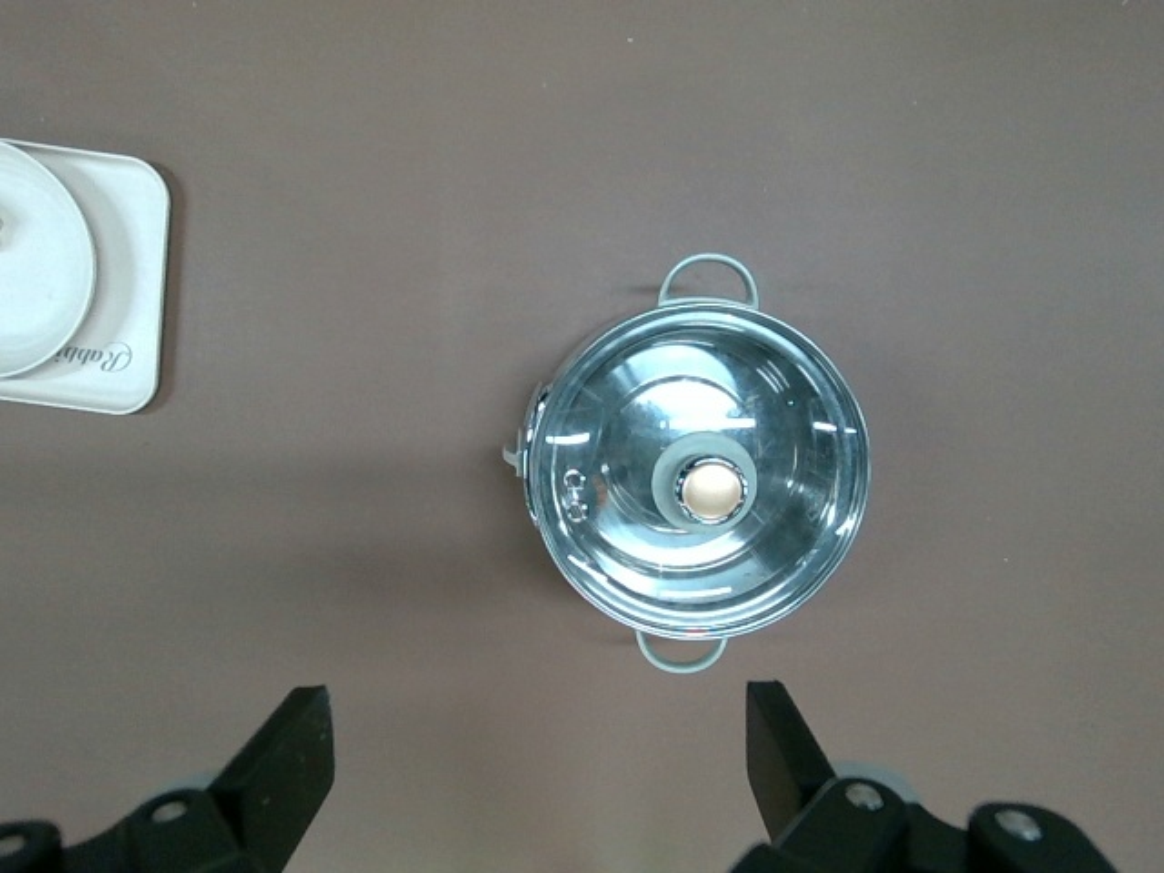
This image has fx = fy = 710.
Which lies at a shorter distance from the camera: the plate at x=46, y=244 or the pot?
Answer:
the pot
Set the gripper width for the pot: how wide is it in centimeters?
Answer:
24.4 cm
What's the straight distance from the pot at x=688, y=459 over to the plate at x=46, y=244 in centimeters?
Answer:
57.9 cm
